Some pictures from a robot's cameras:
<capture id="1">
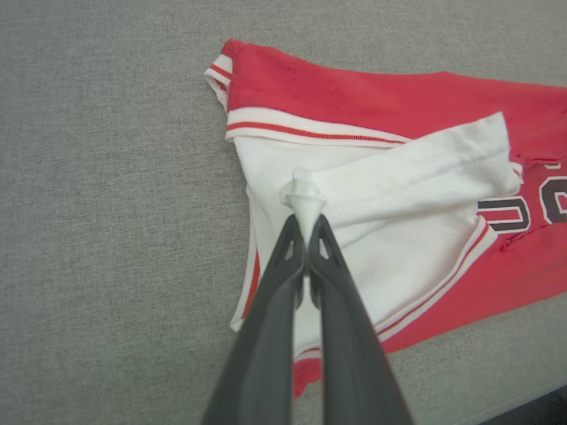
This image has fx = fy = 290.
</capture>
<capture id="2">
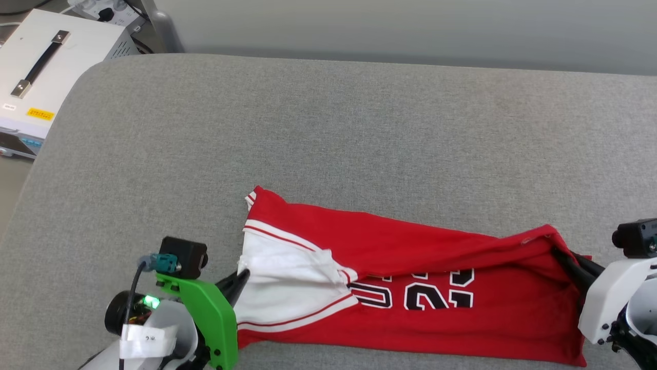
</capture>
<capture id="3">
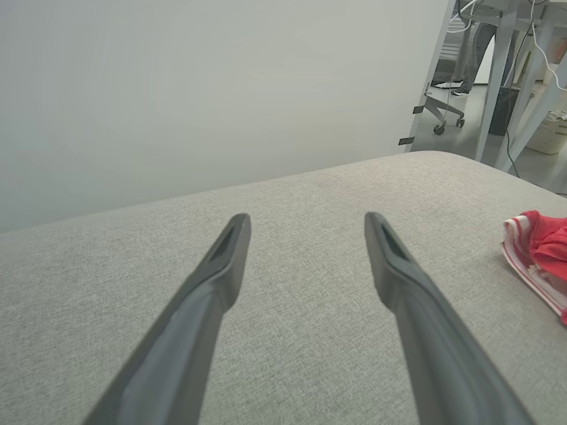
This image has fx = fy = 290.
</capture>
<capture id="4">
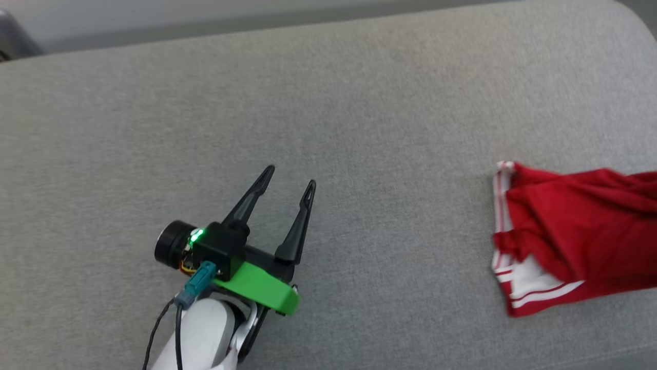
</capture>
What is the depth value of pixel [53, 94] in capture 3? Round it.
16 inches
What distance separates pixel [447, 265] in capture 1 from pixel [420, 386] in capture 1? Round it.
3 inches
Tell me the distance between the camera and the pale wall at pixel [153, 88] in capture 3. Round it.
19 inches
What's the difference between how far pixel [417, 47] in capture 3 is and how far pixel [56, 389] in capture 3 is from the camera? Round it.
21 inches
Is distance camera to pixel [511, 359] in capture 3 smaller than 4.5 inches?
No
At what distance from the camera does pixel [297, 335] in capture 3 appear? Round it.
8 inches
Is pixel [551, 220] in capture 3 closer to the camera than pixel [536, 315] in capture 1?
No
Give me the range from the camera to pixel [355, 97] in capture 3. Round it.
26 inches
